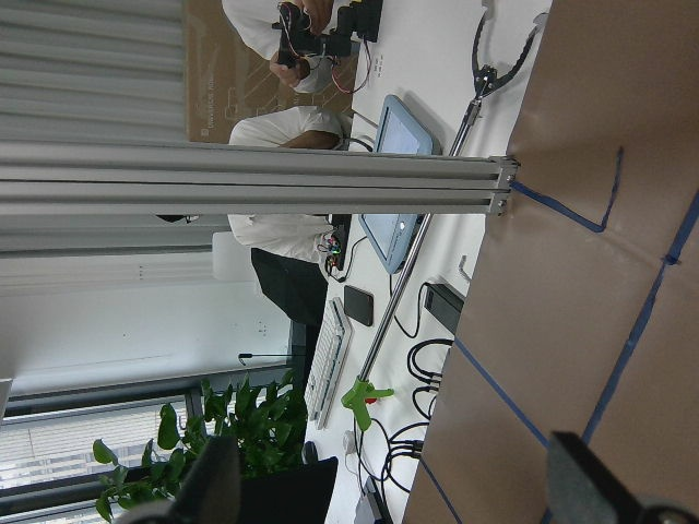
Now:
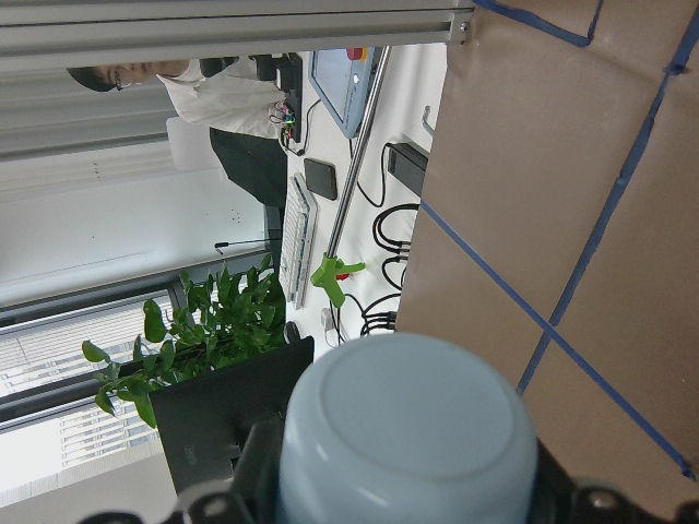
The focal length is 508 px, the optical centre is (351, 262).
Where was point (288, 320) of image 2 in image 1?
[308, 440]
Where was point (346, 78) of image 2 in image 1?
[393, 223]
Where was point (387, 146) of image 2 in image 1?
[425, 285]
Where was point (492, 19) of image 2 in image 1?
[524, 200]
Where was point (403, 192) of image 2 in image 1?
[437, 328]
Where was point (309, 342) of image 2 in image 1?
[332, 464]
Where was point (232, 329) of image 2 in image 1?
[244, 443]
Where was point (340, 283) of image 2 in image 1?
[368, 406]
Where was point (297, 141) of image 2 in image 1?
[340, 269]
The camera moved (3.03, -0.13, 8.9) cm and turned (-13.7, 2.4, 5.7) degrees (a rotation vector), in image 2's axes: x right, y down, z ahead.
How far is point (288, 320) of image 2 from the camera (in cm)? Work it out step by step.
Match in image 1: (308, 440)
Lens distortion: small
With the camera's turn undone = (308, 440) rotated by (13.7, -2.4, -5.7) degrees = (300, 317)
Disparity in x = 300 - 288 = 12 px
Pixels from centre = 300 - 351 = -51 px
Depth = (focal length × move right - pixels from centre × move ahead) / disparity = (508 × 3.03 - (-51) × 8.9) / 12 = (1539.24 - (-453.9)) / 12 = 1993.14 / 12 = 166.1 cm
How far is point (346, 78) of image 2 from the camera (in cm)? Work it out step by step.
Match in image 1: (393, 223)
Lens distortion: small
With the camera's turn undone = (393, 223) rotated by (13.7, -2.4, -5.7) degrees = (363, 93)
Disparity in x = 363 - 346 = 17 px
Pixels from centre = 363 - 351 = 12 px
Depth = (focal length × move right - pixels from centre × move ahead) / disparity = (508 × 3.03 - 12 × 8.9) / 17 = (1539.24 - 106.8) / 17 = 1432.44 / 17 = 84.3 cm
